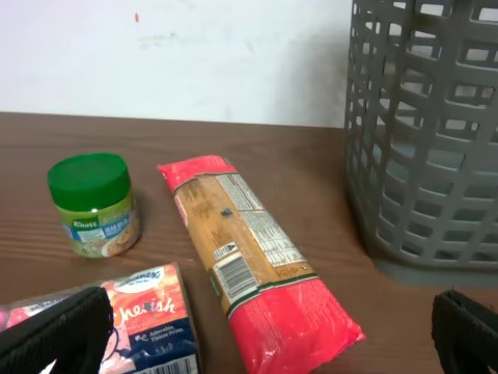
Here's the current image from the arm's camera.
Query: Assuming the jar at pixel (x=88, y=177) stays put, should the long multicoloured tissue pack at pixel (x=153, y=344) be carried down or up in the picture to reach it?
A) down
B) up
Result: B
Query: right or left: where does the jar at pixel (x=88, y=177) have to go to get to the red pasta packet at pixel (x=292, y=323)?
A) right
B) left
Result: A
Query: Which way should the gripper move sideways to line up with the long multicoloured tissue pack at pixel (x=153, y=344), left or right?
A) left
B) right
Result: A
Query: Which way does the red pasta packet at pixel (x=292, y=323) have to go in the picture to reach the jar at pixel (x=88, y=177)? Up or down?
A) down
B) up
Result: B
